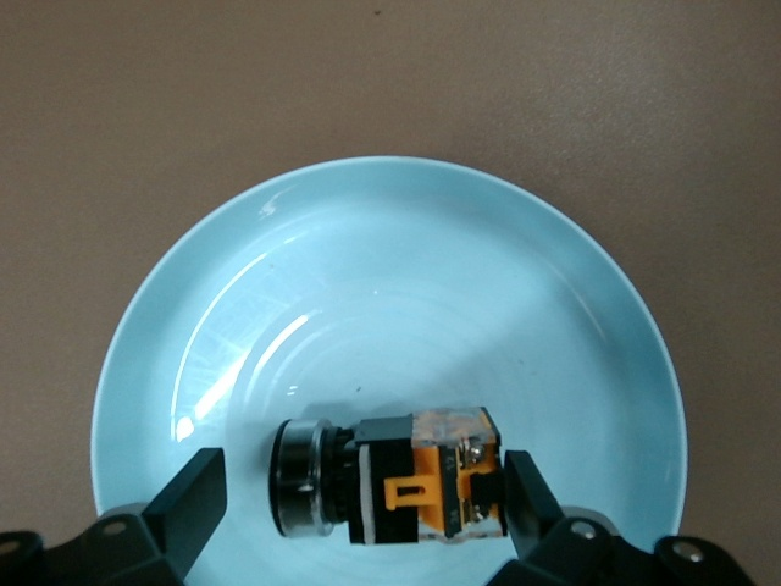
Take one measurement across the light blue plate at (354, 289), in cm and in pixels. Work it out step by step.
True size: about 17.7 cm
Opposite edges: (103, 371), (673, 371)
Size in pixels = 673 - 103 = 570 px
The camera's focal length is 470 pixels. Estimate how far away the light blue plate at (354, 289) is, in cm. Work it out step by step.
Distance from the camera = focal length * true size / size in pixels = 470 * 17.7 / 570 = 14.6 cm
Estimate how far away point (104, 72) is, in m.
0.167
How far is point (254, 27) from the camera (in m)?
0.166
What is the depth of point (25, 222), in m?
0.169
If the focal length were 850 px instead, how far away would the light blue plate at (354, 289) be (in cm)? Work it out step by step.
Distance from the camera = focal length * true size / size in pixels = 850 * 17.7 / 570 = 26.4 cm
